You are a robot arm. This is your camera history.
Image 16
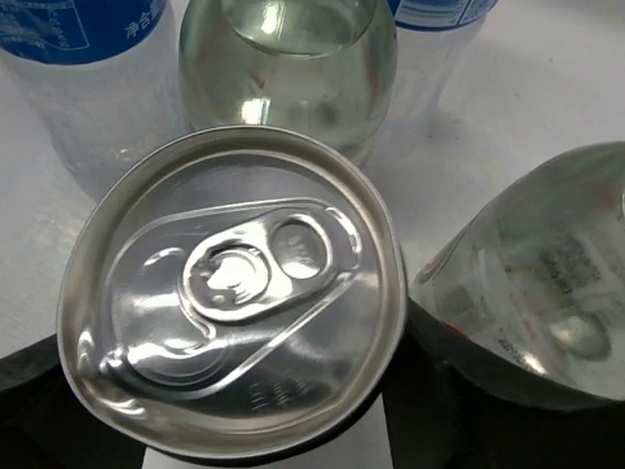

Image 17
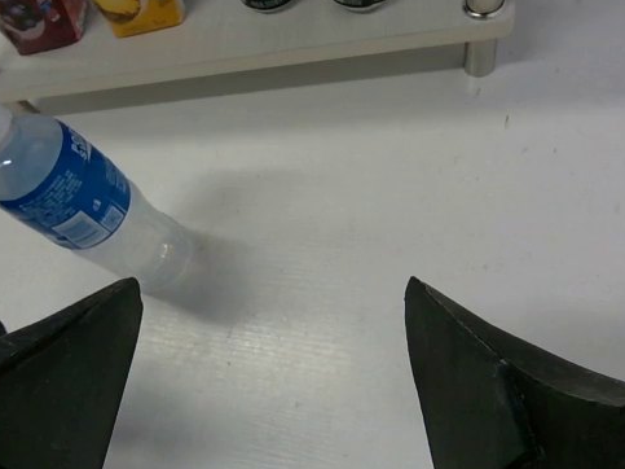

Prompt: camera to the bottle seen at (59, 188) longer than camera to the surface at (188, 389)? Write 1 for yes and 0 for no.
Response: 0

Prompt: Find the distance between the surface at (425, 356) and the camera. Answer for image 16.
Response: 9.2 centimetres

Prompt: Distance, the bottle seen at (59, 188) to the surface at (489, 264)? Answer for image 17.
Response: 28.2 centimetres

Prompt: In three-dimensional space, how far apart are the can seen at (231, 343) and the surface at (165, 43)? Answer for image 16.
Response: 12.7 centimetres

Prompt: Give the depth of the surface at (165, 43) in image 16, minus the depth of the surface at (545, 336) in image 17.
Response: -16.2 centimetres

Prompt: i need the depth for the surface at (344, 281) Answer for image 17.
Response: 38.0 centimetres

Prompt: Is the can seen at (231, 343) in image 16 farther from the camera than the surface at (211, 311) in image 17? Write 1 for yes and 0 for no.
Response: 0

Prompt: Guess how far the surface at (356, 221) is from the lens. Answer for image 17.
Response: 39.8 centimetres

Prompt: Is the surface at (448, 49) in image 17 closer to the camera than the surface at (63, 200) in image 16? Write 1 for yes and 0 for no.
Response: 0

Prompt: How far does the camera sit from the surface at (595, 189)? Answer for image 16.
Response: 11.4 centimetres

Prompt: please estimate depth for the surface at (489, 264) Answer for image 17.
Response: 36.1 centimetres

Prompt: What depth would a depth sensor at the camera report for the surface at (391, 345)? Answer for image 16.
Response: 9.0 centimetres

